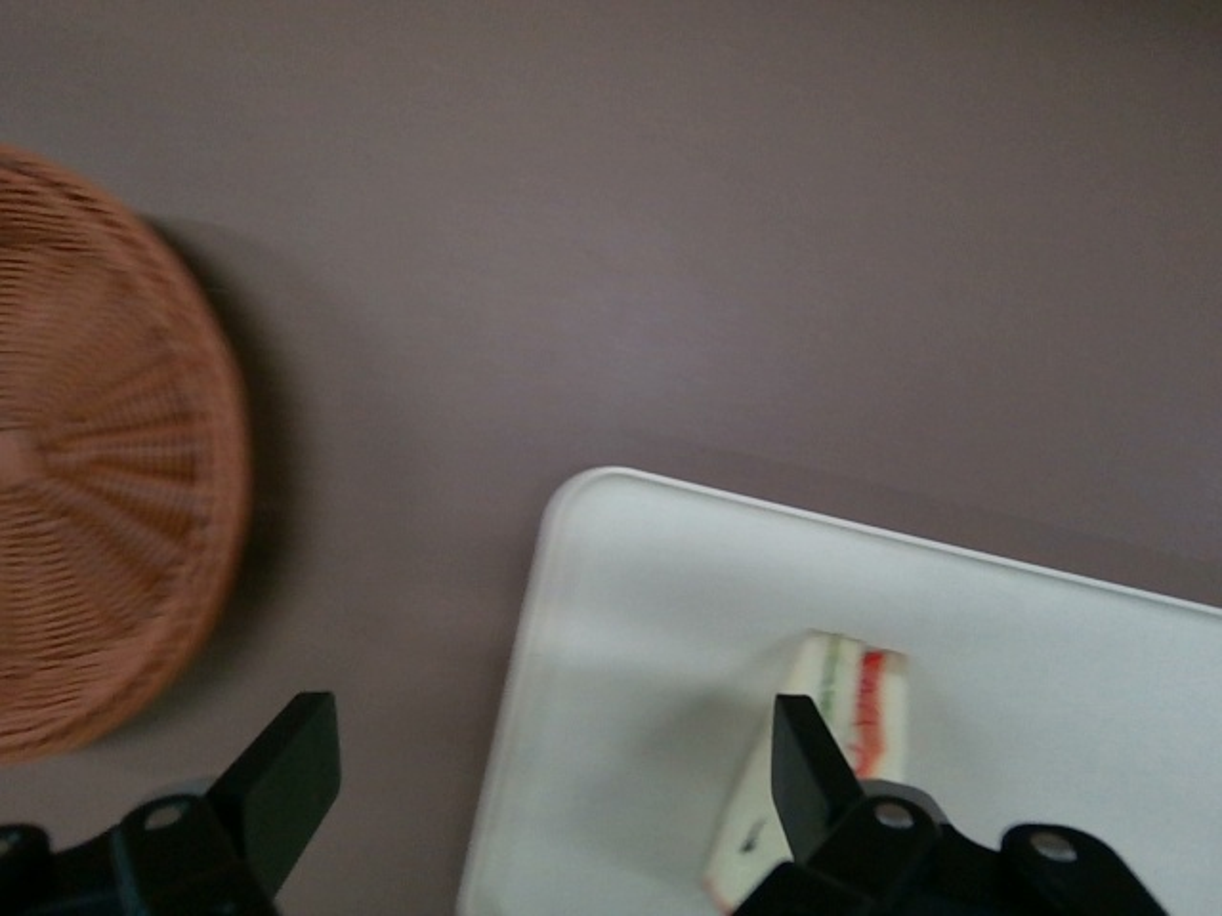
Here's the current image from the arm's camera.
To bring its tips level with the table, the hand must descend 209 millimetres.
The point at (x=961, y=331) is 0 millimetres above the table.
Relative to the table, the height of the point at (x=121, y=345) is 15 millimetres.
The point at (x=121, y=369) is 15 millimetres above the table.
